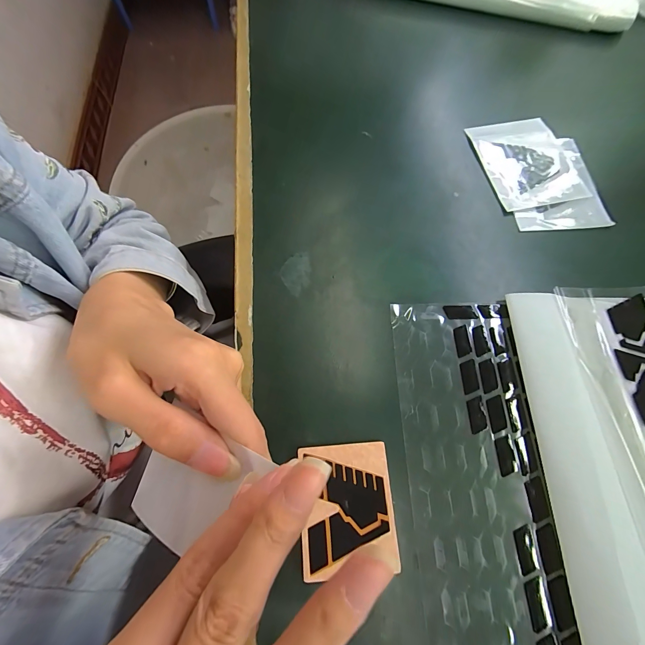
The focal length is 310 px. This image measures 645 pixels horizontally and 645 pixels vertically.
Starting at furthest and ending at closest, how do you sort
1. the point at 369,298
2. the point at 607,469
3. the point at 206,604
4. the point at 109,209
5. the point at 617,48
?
the point at 369,298, the point at 617,48, the point at 109,209, the point at 607,469, the point at 206,604

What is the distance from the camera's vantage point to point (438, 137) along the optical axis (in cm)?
48.5

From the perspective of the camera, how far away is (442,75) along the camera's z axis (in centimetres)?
42.5

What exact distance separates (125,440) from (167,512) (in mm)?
149

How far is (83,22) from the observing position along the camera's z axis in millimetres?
1298

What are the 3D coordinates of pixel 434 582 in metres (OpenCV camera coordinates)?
(0.064, 0.147, 0.176)

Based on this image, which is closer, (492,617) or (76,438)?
(492,617)

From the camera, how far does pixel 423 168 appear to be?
0.526m

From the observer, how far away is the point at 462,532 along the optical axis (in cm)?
18.5

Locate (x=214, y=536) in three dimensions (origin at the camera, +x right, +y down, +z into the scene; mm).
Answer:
(-37, 73, 106)

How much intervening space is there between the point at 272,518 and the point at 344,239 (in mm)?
600

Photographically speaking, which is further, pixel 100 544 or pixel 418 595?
pixel 100 544

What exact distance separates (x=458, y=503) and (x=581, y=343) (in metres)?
0.138

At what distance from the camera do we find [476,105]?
0.436 metres

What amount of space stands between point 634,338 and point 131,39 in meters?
2.239

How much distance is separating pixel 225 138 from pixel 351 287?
1.584 feet

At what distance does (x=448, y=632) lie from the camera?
168mm

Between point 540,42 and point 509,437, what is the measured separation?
459mm

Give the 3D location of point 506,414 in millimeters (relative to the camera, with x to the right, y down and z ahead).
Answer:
(124, 62, 208)

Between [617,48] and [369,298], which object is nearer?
[617,48]

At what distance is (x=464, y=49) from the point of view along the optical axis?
1.288 feet

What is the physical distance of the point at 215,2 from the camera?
1551 millimetres

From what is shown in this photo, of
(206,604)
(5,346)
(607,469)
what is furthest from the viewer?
(607,469)
